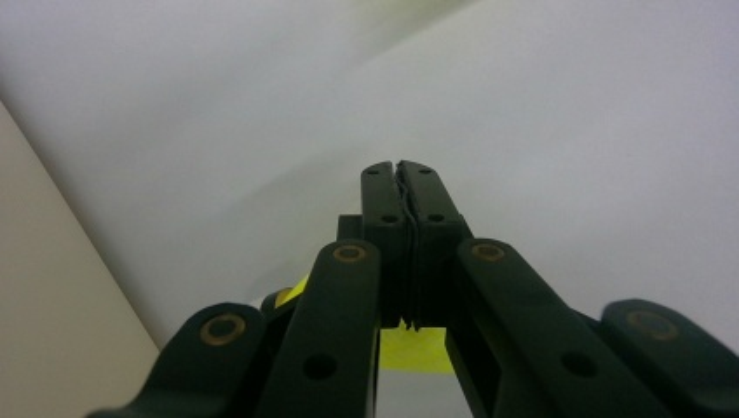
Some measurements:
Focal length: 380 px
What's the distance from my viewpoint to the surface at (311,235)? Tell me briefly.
Looks like 14.6 cm.

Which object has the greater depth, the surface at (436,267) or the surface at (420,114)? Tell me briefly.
The surface at (420,114) is further away.

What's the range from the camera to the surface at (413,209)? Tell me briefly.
Looks like 9.7 cm.

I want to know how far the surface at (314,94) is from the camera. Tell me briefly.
The surface at (314,94) sits about 14.3 cm away.

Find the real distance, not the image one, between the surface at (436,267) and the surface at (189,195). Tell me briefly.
About 10.5 cm, straight-line.

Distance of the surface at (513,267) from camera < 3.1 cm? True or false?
False

